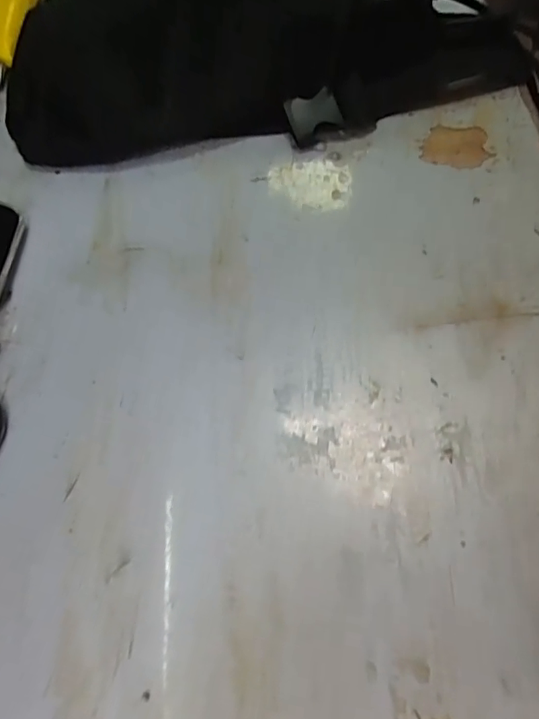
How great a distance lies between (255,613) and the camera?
8.05 inches

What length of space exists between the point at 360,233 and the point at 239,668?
214 mm

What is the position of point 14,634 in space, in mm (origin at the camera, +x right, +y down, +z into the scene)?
(-102, 110, 212)

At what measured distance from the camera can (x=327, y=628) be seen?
0.657 feet

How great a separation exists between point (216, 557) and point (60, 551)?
6.8 cm

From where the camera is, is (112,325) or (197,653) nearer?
(197,653)

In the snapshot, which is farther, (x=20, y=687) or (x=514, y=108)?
(x=514, y=108)

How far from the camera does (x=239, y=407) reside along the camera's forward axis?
0.801 ft

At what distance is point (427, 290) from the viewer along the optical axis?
26.1 centimetres

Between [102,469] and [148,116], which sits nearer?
[102,469]

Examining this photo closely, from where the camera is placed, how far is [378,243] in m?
0.276

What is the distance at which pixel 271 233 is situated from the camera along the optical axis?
0.944 feet

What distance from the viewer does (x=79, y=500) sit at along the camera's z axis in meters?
0.233

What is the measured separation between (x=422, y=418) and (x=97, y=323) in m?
0.174

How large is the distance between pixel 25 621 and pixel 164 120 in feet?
0.927

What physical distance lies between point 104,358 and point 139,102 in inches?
6.51

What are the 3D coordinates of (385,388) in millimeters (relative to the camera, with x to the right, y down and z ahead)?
(55, 14, 240)

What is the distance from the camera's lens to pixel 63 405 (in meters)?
0.252

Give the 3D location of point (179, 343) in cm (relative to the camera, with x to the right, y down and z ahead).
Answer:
(-4.6, -0.9, 26.4)

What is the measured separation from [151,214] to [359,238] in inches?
4.86

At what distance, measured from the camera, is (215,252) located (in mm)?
286

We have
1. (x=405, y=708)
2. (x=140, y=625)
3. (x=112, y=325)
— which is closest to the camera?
(x=405, y=708)

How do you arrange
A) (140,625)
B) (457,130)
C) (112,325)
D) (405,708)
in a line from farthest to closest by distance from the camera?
(457,130), (112,325), (140,625), (405,708)
